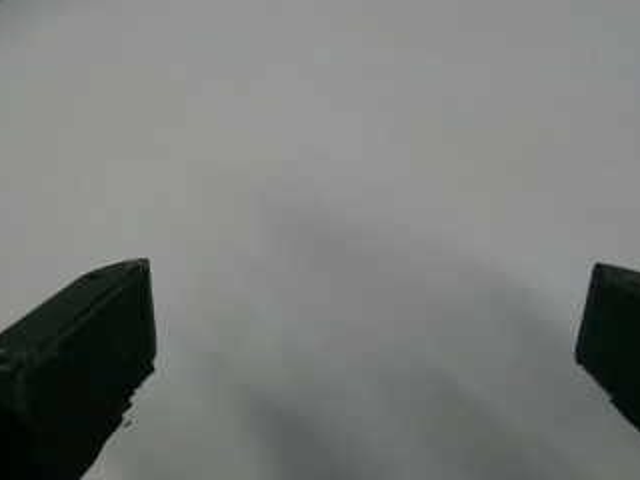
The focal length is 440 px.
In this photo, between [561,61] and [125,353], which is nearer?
[125,353]

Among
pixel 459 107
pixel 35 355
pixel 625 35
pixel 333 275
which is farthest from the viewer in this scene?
pixel 625 35

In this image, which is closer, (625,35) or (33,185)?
(33,185)

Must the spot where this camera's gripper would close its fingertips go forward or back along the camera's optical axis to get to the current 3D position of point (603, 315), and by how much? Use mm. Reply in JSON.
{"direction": "back", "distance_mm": 30}

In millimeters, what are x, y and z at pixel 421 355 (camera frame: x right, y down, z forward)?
(30, 34, 129)

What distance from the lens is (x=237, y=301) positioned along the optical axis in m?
0.142

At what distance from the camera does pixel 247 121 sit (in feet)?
0.638

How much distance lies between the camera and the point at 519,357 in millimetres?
126

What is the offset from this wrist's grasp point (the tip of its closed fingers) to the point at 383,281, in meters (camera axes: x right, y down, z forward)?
(0.012, 0.007, 0.031)

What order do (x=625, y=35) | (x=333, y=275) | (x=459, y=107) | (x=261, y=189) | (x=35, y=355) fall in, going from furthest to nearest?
(x=625, y=35) → (x=459, y=107) → (x=261, y=189) → (x=333, y=275) → (x=35, y=355)

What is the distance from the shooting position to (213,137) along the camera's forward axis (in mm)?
189

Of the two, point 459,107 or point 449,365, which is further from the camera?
point 459,107

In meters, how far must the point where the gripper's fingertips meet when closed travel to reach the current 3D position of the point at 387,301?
0.032

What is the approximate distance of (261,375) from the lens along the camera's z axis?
0.419 feet

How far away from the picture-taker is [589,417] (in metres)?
0.116

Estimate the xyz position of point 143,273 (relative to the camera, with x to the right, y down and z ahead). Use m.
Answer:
(-0.033, 0.006, 0.080)

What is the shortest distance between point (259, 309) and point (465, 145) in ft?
0.354

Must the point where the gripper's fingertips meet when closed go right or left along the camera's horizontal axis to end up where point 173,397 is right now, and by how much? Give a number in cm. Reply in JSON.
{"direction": "left", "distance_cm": 5.2}

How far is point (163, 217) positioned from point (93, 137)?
0.205 feet

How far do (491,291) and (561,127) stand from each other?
0.090 meters

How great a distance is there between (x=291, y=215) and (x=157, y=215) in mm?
51

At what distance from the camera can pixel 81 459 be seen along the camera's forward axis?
0.205 feet

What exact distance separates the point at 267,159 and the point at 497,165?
0.093 m

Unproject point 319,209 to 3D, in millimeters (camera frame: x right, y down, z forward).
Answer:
(0, -12, 163)

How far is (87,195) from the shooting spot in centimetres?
17.3

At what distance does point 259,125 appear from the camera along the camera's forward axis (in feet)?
0.631

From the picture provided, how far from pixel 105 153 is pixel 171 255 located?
0.067 metres
